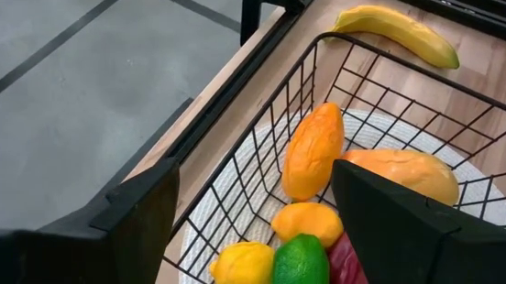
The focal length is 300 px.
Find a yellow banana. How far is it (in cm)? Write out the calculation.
Location: (376, 19)
Edge pixels: (341, 13), (454, 51)
Size in the image = √((454 − 341)² + (51 − 13)²) = 119 px
Physical size ≈ 16.5 cm
Depth = focal length × physical size ÷ size in the image = 300 × 16.5 ÷ 119 = 41.6 cm
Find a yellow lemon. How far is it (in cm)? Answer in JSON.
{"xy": [242, 266], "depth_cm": 25.9}
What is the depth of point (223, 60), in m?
1.511
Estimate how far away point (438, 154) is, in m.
0.347
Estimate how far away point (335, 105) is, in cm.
32.7
